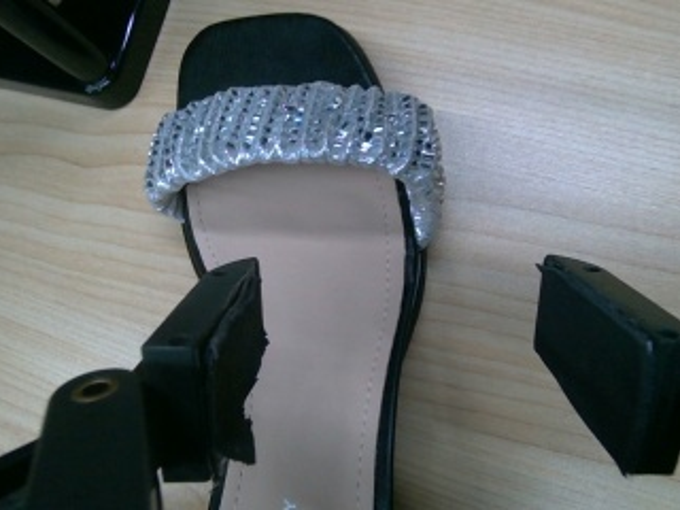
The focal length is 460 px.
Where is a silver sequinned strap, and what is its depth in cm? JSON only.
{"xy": [315, 122], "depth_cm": 12.6}
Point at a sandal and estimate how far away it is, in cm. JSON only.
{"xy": [283, 100], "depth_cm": 13.1}
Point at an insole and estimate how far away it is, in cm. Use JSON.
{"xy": [309, 217], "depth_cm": 15.7}
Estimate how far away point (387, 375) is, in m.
0.132
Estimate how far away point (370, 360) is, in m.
0.135
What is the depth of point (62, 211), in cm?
19.3
